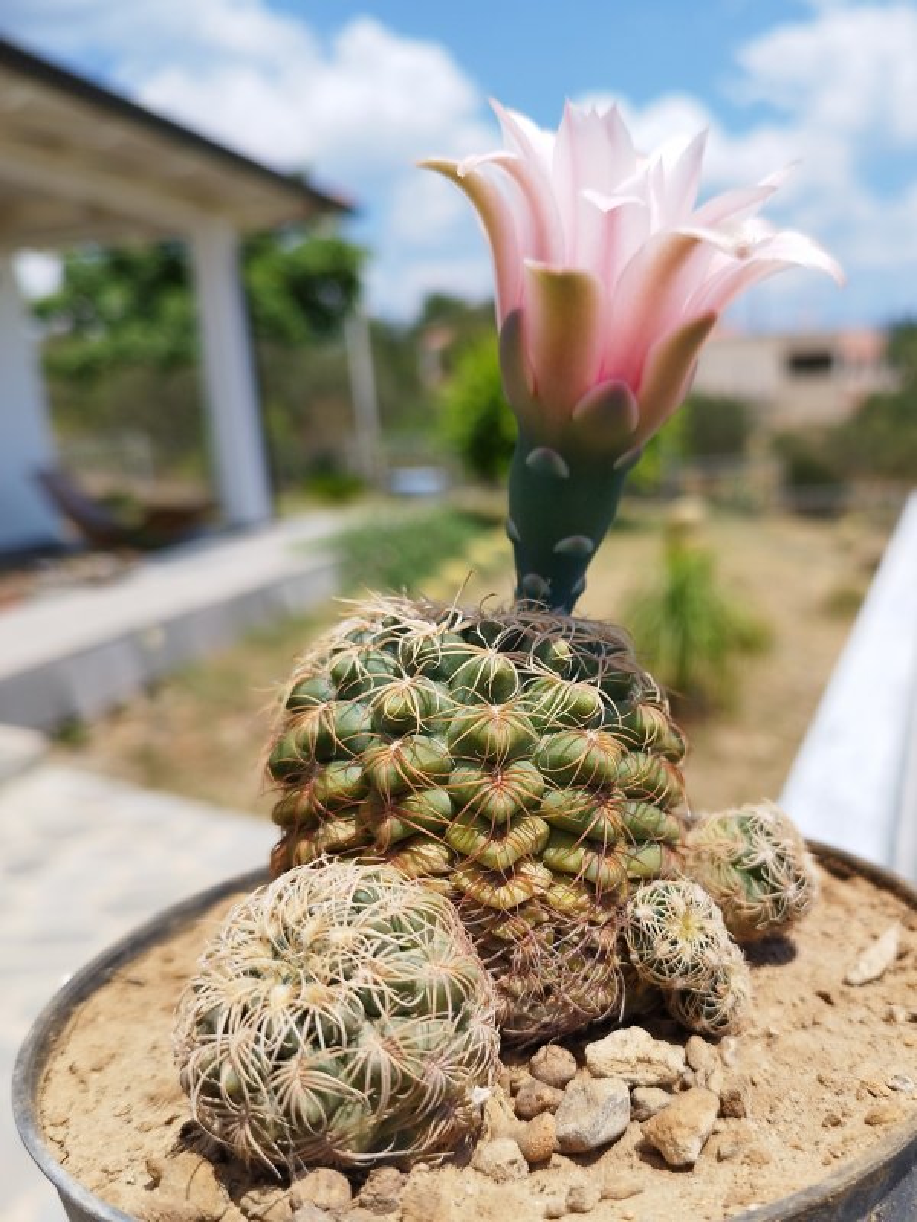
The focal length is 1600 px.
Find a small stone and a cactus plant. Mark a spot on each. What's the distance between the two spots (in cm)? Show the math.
Small stone: at (636, 1057), depth ≈ 22.5 cm
Cactus plant: at (535, 680), depth ≈ 23.0 cm
Difference in the image plane ≈ 5.5 cm
Depth difference = 23.0 - 22.5 = 0.5 cm
Total distance = √(difference in the image plane² + depth difference²) = √(5.5² + 0.5²) = 5.5 cm
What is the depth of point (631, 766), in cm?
23.0
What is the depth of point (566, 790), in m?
0.22
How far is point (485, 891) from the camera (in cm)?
22.1
